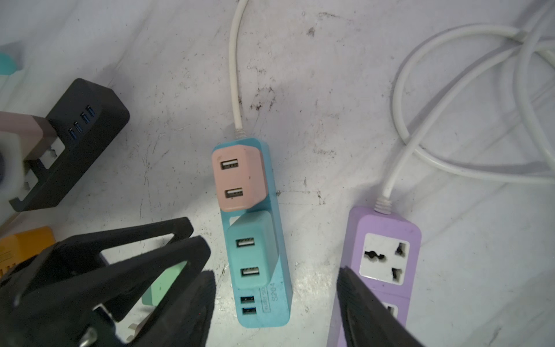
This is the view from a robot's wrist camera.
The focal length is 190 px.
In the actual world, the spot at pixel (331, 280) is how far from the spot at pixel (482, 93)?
8.3 inches
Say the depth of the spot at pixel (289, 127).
7.9 inches
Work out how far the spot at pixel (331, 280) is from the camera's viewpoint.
7.6 inches
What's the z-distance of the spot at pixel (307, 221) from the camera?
7.8 inches
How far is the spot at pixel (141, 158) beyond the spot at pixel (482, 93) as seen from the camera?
2.1 inches
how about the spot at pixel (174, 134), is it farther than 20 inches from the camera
no
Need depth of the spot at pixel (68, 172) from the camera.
8.8 inches
